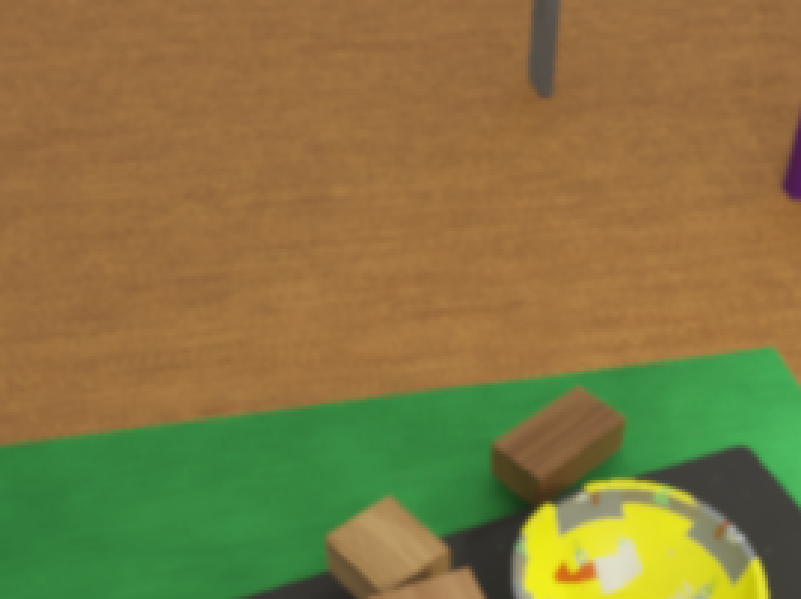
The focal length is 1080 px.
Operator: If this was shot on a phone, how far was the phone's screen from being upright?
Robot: Roughly 38 degrees.
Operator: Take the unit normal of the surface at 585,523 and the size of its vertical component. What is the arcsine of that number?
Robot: Roughly 34 degrees.
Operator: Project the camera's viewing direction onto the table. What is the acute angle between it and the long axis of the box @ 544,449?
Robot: Roughly 50 degrees.
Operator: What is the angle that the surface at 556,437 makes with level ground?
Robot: Roughly 0 degrees.
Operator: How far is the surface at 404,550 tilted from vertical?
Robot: Roughly 90 degrees.
